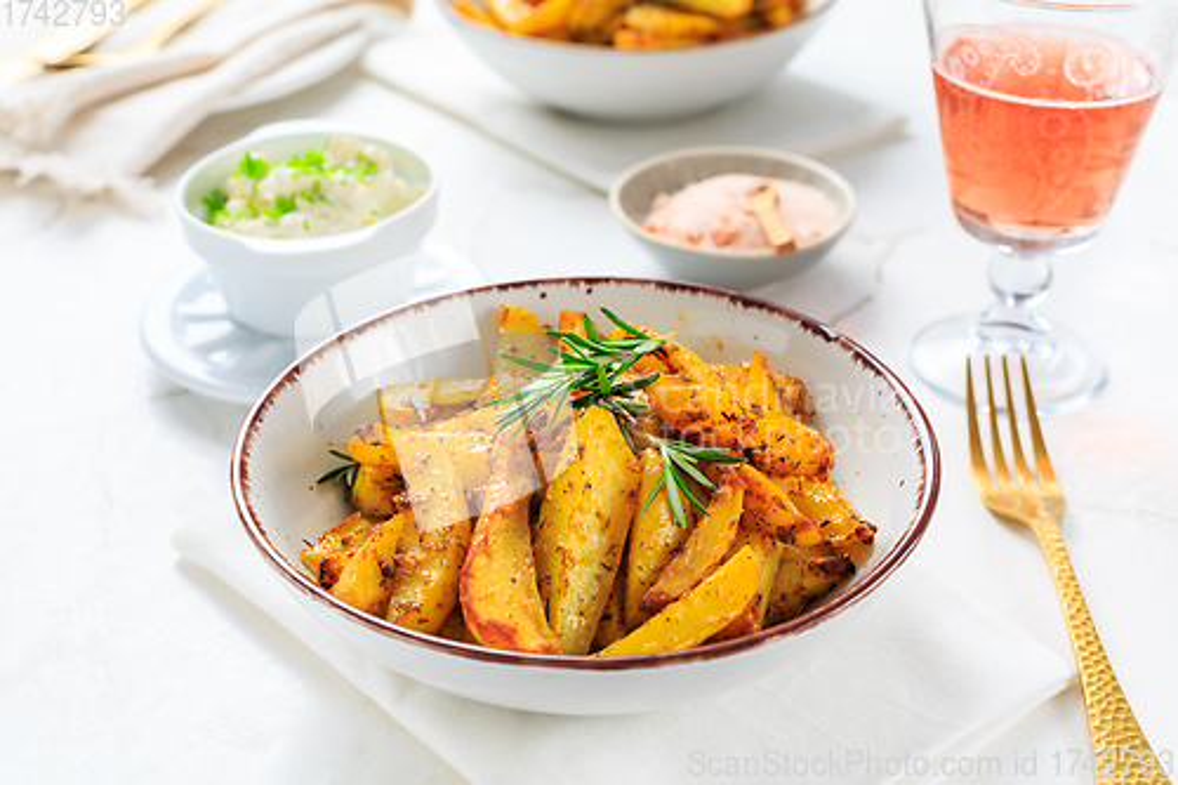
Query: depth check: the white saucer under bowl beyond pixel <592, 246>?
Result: no
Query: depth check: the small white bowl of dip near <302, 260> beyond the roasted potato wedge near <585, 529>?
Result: yes
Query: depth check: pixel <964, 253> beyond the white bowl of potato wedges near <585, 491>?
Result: yes
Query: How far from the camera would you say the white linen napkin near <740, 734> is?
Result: 17.2 inches
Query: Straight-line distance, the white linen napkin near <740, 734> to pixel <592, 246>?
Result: 12.8 inches
